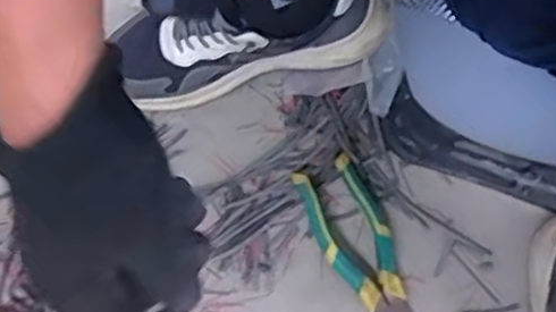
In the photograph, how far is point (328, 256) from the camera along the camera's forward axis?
0.634 meters

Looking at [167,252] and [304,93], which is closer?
[167,252]

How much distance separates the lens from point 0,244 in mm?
658

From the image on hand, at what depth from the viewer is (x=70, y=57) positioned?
28.9cm

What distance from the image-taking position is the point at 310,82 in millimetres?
694

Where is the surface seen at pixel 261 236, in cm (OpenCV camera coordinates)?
(-1.5, 7.2, 65.8)

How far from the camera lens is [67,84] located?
289 millimetres

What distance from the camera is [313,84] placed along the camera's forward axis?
0.694m

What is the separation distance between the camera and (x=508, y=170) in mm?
639

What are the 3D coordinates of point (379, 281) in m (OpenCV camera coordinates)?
(0.087, 0.108, 0.630)

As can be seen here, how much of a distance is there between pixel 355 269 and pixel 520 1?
0.955 feet

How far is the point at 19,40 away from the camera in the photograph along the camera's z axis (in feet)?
0.926

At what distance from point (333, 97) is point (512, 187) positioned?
0.596 ft

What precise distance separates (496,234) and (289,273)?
18.8cm

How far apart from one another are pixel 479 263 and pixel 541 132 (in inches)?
6.25

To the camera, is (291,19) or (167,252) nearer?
(167,252)

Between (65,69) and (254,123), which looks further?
(254,123)

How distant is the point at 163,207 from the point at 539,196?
0.440 metres

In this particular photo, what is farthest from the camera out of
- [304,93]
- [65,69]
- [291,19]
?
[304,93]

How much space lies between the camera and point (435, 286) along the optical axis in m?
0.645

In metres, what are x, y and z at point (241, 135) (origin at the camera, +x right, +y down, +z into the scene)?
(-0.035, -0.019, 0.698)

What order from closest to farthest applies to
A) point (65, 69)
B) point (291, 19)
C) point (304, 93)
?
point (65, 69), point (291, 19), point (304, 93)

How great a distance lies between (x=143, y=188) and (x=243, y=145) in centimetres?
38.8
